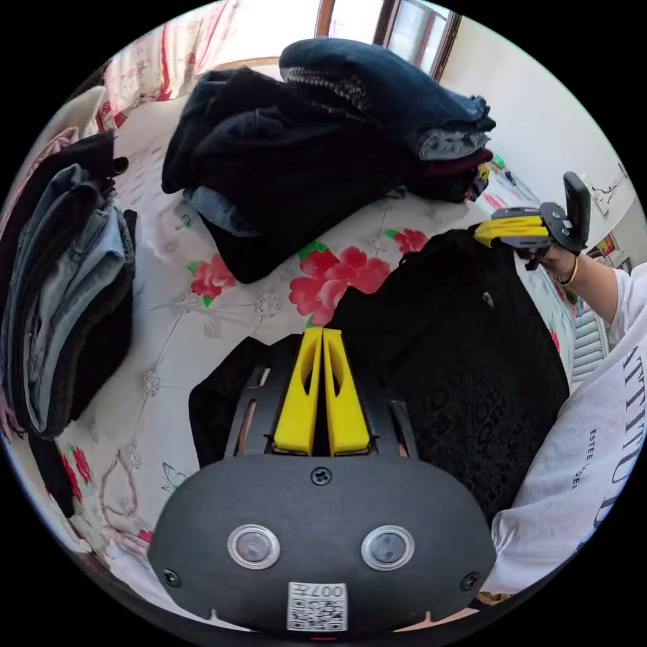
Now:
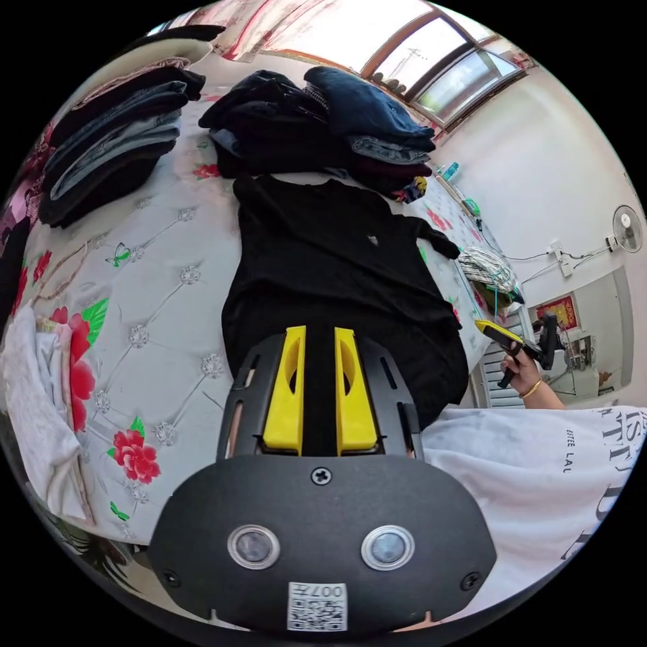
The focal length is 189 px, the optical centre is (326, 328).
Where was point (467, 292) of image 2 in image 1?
[554, 295]
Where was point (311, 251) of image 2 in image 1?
[443, 380]
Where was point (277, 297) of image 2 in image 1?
hidden
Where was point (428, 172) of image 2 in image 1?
[489, 155]
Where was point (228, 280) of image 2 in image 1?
hidden
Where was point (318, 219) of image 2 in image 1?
[427, 308]
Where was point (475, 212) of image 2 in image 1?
[500, 165]
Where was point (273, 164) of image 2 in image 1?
[316, 225]
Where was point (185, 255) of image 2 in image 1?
hidden
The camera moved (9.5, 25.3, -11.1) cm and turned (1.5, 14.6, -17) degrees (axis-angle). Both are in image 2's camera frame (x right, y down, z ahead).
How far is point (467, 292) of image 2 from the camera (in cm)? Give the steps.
Match in image 1: (554, 295)
Lens distortion: too large to triangulate
Depth ≈ 63.7 cm
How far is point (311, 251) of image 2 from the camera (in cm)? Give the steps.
Match in image 1: (443, 380)
Lens distortion: too large to triangulate
Depth ≈ 34.7 cm
